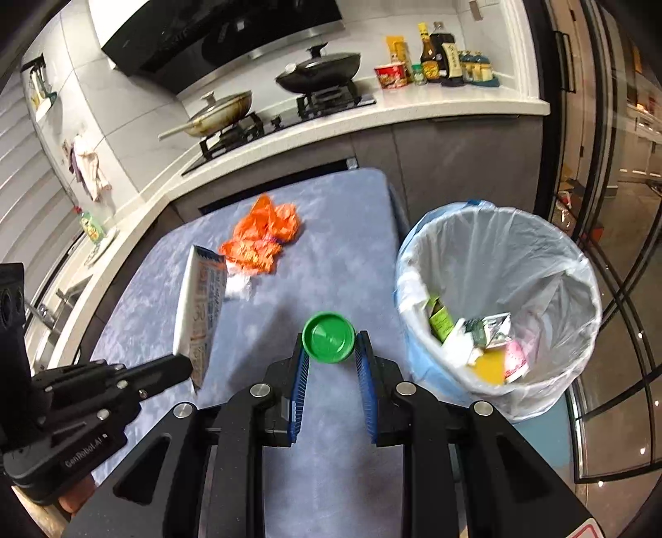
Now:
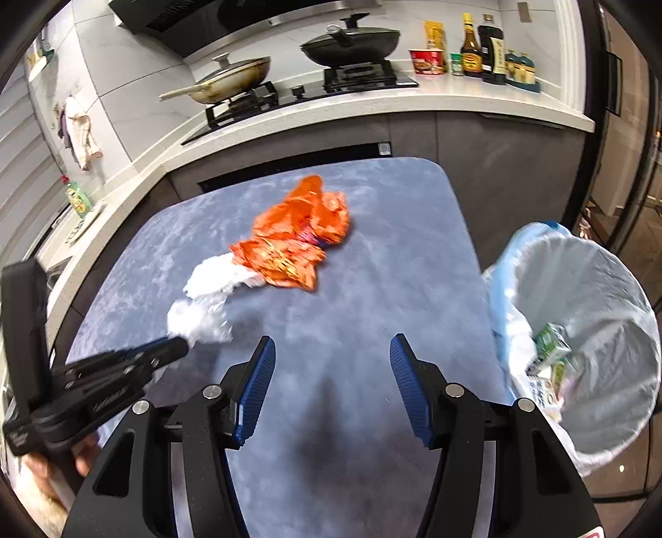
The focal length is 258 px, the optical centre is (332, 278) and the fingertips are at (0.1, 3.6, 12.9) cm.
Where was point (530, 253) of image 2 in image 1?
[440, 227]
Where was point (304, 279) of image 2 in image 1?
[264, 265]
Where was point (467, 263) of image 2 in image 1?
[382, 241]
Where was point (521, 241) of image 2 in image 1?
[432, 217]
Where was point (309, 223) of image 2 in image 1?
[268, 228]
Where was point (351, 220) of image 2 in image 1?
[302, 223]
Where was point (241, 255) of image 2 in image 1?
[225, 254]
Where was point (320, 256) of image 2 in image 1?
[276, 249]
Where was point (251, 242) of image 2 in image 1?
[229, 244]
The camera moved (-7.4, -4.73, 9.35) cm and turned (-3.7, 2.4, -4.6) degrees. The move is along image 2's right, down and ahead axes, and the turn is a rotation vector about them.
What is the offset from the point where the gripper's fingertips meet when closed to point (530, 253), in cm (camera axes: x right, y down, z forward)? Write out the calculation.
In image 1: (440, 227)
Lens distortion: too large to triangulate
Depth by eye ≈ 20.7 cm
Right of the camera ≈ 20.6 cm
Down from the camera ≈ -2.6 cm
Offset = (right, down, depth) − fingertips = (20.6, -2.6, 20.7) − (0.1, 3.6, 12.9) = (20.5, -6.2, 7.8) cm
Is that point where the fingertips would close? no
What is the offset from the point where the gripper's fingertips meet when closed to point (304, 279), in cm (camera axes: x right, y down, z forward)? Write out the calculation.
In image 1: (264, 265)
Lens distortion: small
Without the rotation = (264, 265) rotated by (3.7, -2.4, 4.6) degrees = (254, 242)
Disparity in x = 254 − 304 = -50 px
Pixels from centre = 254 − 332 = -78 px
Depth = (focal length × move right − pixels from centre × move ahead) ÷ disparity = (258 × (-7.4) − (-78) × 9.35) ÷ (-50) = (-1909.2 − (-729.3)) ÷ (-50) = -1179.9 ÷ (-50) = 23.6 cm
Right of the camera = (x − centre x) × depth ÷ focal length = (304 − 332) × 23.6 ÷ 258 = -2.6 cm
Down from the camera = (y − centre y) × depth ÷ focal length = (279 − 278) × 23.6 ÷ 258 = 0.1 cm
Offset = (right, down, depth) − fingertips = (-2.6, 0.1, 23.6) − (0.1, 3.6, 12.9) = (-2.7, -3.5, 10.7) cm
Is that point where the fingertips would close? no
